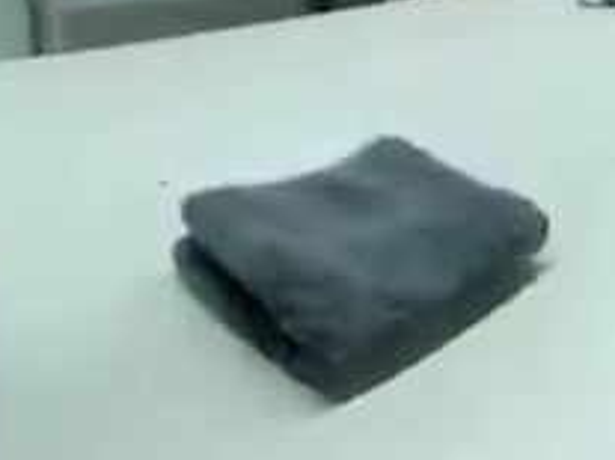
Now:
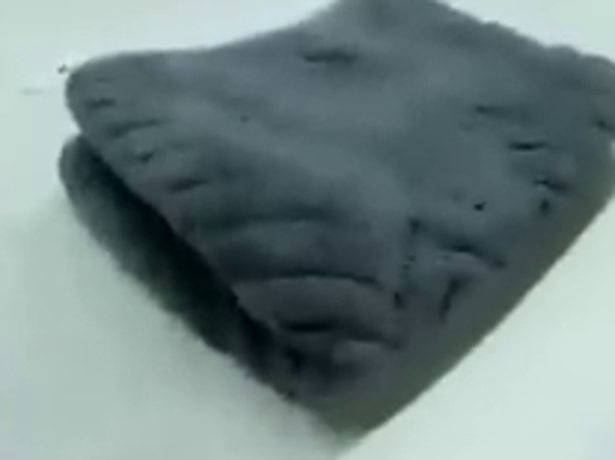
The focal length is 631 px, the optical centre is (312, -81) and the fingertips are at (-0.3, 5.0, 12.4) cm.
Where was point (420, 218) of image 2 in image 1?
[380, 292]
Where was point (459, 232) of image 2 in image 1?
[404, 300]
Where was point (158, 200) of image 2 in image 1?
[240, 273]
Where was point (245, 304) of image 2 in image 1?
[284, 328]
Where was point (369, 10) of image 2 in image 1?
[377, 159]
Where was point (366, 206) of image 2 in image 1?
[349, 284]
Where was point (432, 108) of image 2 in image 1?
[398, 229]
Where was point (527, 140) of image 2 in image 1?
[453, 252]
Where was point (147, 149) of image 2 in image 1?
[230, 243]
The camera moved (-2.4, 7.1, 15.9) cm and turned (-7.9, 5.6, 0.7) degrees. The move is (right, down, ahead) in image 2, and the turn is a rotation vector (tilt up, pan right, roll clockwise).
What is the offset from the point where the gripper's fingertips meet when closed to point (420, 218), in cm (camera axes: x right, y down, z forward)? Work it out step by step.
Match in image 1: (380, 292)
Lens distortion: too large to triangulate
Depth: about 17.2 cm
Right of the camera: about 3.2 cm
Down from the camera: about 9.0 cm
From the fingertips = (right, down, depth) - fingertips = (3.2, 9.0, 17.2) - (-0.3, 5.0, 12.4) = (3.5, 4.0, 4.8) cm
Between the fingers? no
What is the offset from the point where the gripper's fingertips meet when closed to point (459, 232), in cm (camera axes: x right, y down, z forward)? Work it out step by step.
Match in image 1: (404, 300)
Lens distortion: significant, but it mostly cancels in the depth
Without the rotation = (404, 300) rotated by (7.9, -5.6, -0.7) degrees = (341, 186)
Shift in x = 341 - 459 = -118 px
Pixels from centre = 341 - 312 = 29 px
Depth = (focal length * move right - pixels from centre * move ahead) / shift = (631 * (-2.4) - 29 * 15.9) / (-118) = (-1514.4 - 461.1) / (-118) = -1975.5 / (-118) = 16.7 cm
Right of the camera: about 4.3 cm
Down from the camera: about 9.3 cm
From the fingertips = (right, down, depth) - fingertips = (4.3, 9.3, 16.7) - (-0.3, 5.0, 12.4) = (4.6, 4.3, 4.3) cm
Between the fingers? no
